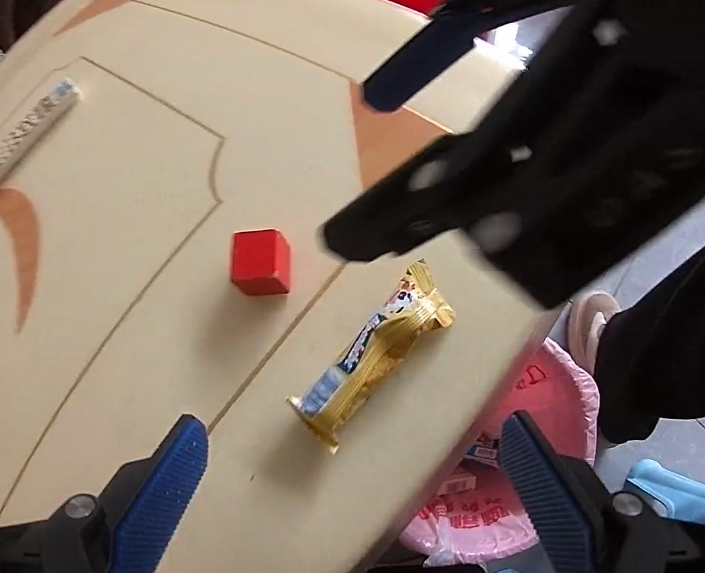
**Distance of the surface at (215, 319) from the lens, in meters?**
Around 0.263 meters

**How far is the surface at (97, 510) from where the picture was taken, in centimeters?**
Around 6.5 centimeters

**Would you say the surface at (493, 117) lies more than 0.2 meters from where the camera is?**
No

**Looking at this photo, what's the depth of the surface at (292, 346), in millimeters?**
Around 253 millimeters

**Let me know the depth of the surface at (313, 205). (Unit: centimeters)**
Around 28.3 centimeters

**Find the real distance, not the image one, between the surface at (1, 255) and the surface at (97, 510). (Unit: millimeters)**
Around 372 millimeters

